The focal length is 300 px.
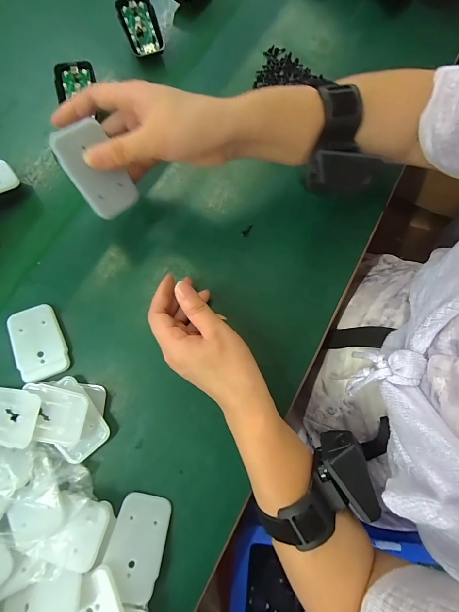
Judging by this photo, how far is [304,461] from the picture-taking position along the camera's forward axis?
24.3 centimetres

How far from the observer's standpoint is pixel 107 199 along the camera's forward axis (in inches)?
9.85

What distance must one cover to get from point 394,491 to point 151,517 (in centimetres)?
19.6

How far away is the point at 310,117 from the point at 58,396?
319 millimetres

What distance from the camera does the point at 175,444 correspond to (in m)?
0.29

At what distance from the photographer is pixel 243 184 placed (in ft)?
1.13

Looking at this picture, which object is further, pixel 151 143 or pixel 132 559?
pixel 132 559

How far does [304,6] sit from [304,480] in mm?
584

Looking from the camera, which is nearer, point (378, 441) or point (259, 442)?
point (259, 442)

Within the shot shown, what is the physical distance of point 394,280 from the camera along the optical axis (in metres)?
0.35

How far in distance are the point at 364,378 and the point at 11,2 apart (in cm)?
80.2

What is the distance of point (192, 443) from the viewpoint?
0.958ft

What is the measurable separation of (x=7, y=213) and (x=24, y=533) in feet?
1.02

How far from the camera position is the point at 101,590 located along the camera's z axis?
0.759ft

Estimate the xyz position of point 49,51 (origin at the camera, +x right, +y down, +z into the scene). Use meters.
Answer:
(-0.353, -0.499, 0.563)

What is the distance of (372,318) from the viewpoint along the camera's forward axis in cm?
32.7

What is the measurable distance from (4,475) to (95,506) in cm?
8.1

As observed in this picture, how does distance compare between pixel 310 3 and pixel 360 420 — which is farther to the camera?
pixel 310 3

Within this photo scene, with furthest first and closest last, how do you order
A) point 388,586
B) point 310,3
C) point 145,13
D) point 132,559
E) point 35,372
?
point 310,3
point 145,13
point 35,372
point 132,559
point 388,586

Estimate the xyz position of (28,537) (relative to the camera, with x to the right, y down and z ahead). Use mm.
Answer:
(-157, 180, 237)

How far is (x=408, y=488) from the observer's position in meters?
0.20

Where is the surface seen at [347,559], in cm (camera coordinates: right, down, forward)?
(9.3, 19.9, 24.0)

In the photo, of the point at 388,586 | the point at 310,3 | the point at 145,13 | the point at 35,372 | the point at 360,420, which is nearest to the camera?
the point at 388,586
